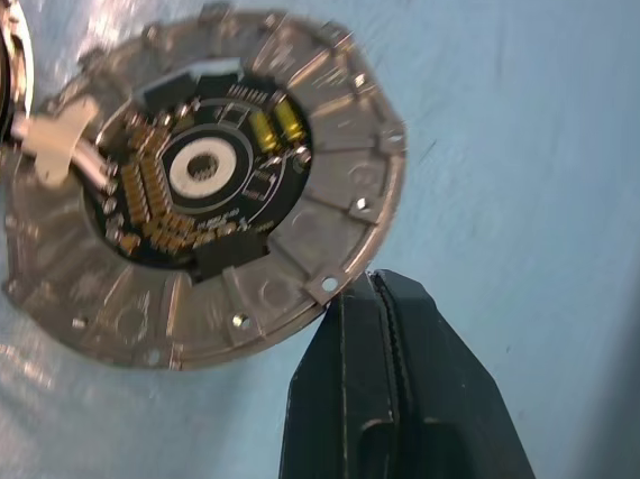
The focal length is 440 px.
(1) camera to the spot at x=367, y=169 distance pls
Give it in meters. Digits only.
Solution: 0.093
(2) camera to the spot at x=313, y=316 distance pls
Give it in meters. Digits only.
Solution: 0.084
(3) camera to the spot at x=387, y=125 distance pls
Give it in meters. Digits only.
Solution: 0.097
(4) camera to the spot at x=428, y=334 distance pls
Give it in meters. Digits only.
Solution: 0.072
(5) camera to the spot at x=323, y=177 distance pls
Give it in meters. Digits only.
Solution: 0.094
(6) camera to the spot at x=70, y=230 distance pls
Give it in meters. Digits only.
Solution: 0.099
